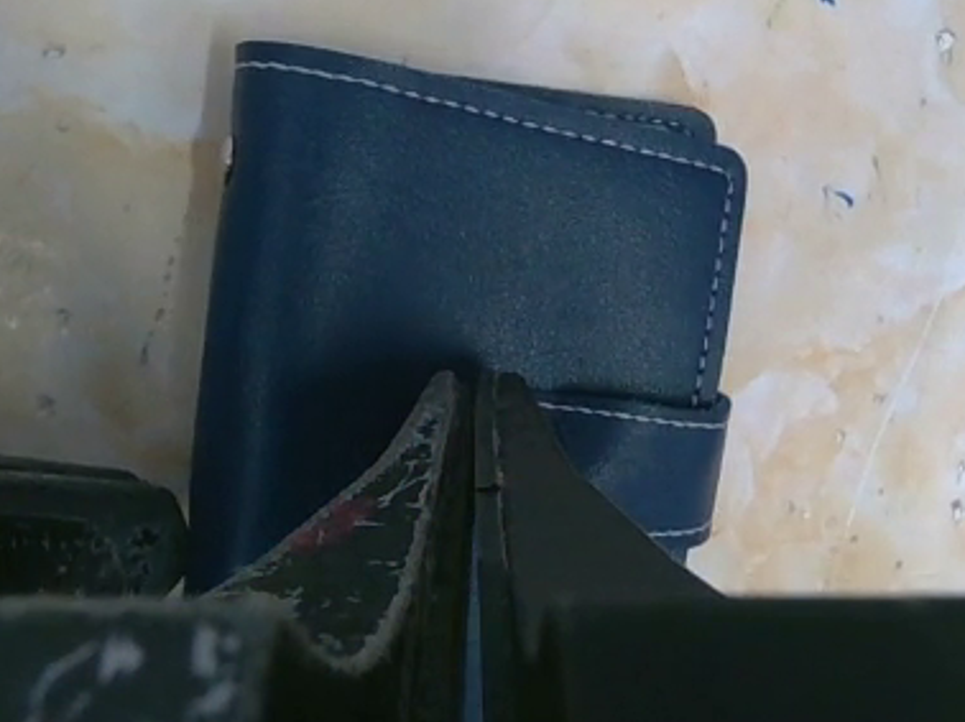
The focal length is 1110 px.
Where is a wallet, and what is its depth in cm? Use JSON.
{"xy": [473, 228], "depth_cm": 15.8}
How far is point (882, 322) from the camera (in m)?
0.19
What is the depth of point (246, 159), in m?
0.15
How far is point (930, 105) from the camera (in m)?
0.19
